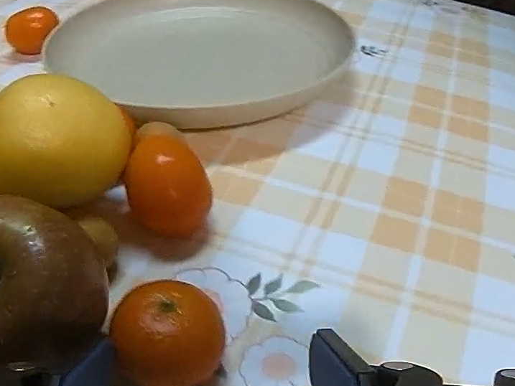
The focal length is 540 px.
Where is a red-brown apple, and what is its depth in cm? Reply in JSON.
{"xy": [10, 288], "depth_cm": 14.3}
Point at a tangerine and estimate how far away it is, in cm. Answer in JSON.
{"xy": [168, 335], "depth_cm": 13.7}
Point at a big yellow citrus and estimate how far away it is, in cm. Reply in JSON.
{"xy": [53, 141], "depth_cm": 19.6}
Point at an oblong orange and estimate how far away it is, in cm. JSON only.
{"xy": [168, 184], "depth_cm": 20.9}
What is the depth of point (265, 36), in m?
0.36
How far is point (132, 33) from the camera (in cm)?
37.0
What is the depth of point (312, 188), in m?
0.25
